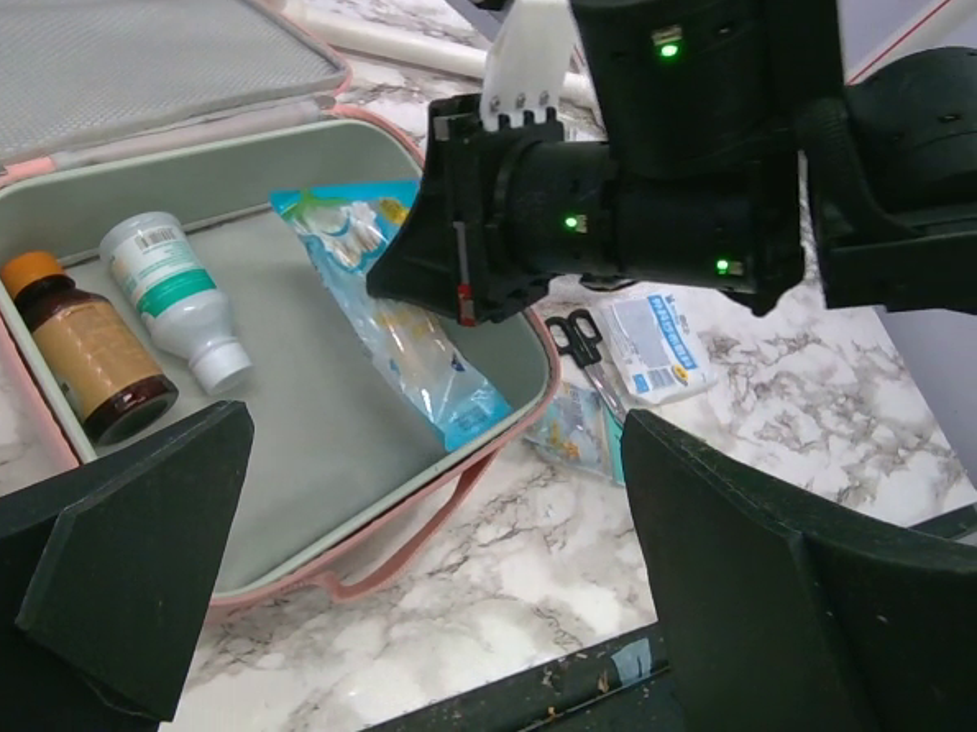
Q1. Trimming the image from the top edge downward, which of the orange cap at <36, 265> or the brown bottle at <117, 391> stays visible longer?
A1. The brown bottle.

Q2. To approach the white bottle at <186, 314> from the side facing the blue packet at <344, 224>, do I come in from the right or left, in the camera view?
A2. Right.

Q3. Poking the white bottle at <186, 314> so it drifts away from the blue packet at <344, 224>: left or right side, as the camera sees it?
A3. Right.

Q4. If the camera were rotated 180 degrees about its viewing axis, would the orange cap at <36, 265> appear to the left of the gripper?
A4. No.

